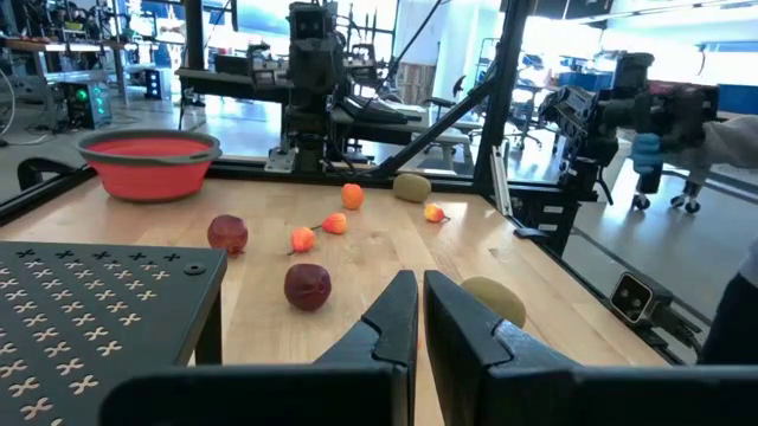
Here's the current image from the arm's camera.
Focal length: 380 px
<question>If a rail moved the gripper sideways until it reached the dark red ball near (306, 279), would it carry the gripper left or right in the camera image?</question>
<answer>left</answer>
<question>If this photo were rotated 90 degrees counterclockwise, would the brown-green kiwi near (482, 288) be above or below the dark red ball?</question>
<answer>above</answer>
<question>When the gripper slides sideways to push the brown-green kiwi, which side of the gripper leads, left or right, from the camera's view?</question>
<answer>right</answer>
